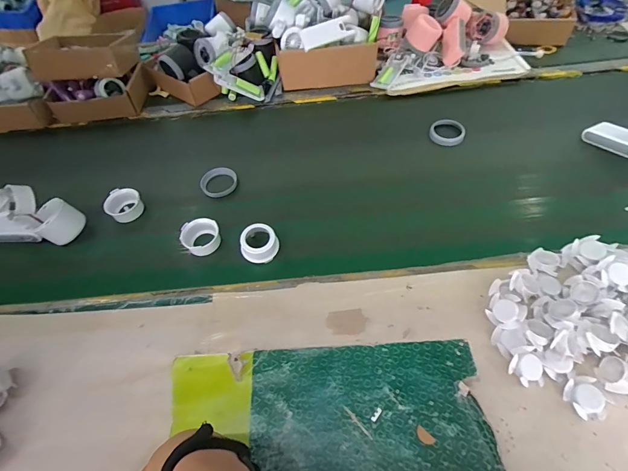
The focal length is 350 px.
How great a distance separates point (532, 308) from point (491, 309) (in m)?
0.049

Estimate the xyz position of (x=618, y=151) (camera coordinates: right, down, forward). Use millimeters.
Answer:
(475, -132, 550)

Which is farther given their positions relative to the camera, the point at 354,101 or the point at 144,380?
the point at 354,101

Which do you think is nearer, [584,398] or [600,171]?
[584,398]

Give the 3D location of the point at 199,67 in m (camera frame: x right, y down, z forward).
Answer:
(-0.232, -0.341, 0.714)

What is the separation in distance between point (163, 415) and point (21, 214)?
38.5 cm

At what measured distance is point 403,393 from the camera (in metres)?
0.382

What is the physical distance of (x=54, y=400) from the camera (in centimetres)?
39.8

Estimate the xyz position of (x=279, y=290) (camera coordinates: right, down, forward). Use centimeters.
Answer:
(-4.5, 7.2, 46.2)

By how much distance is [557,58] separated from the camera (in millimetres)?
713

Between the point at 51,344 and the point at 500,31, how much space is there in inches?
37.20

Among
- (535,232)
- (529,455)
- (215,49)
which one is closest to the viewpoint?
(529,455)

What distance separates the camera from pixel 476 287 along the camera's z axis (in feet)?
1.458

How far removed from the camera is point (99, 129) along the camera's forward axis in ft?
2.455

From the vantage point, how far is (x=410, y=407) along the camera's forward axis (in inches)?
14.73

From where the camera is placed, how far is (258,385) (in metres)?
0.394

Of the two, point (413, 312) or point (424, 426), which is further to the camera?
point (413, 312)

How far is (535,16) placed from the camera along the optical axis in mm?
752

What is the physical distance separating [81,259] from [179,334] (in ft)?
0.821

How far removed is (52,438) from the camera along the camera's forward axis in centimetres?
37.6

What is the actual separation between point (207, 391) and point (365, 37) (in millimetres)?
664

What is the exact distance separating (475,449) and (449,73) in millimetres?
657

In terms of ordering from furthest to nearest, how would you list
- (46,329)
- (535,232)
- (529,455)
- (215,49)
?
(215,49)
(535,232)
(46,329)
(529,455)
